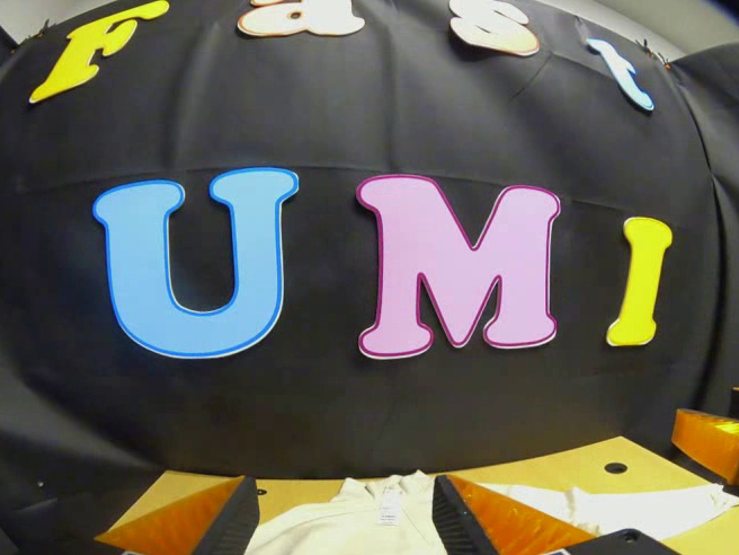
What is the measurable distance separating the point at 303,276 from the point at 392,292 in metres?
0.13

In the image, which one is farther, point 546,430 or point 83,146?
point 546,430

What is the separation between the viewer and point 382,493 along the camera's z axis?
1.778ft

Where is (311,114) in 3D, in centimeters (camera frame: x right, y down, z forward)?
(-8.5, -29.6, 51.5)

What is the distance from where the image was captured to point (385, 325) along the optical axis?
20.75 inches

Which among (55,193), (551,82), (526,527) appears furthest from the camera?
(551,82)

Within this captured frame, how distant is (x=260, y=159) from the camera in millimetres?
497

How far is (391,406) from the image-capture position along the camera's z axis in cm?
56.1

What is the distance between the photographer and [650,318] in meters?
0.59

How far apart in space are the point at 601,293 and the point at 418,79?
534 millimetres

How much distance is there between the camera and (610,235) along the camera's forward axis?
1.871 ft

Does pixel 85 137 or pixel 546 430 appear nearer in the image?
pixel 85 137

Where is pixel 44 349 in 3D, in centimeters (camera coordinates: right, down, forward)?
(-61.3, 12.8, 46.2)

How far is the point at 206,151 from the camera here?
0.49 m

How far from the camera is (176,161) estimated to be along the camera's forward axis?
478 millimetres

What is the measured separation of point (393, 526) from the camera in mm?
450

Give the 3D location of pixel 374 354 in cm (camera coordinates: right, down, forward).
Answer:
(0.8, 13.2, 53.4)

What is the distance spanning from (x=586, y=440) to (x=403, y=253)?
62.2 centimetres

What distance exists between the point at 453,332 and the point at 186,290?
412mm

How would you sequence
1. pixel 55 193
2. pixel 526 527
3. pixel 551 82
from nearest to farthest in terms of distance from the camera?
pixel 526 527 < pixel 55 193 < pixel 551 82

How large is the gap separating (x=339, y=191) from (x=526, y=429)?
58.2 cm

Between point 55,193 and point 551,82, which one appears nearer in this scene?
point 55,193

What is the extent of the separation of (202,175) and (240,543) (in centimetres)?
52.7
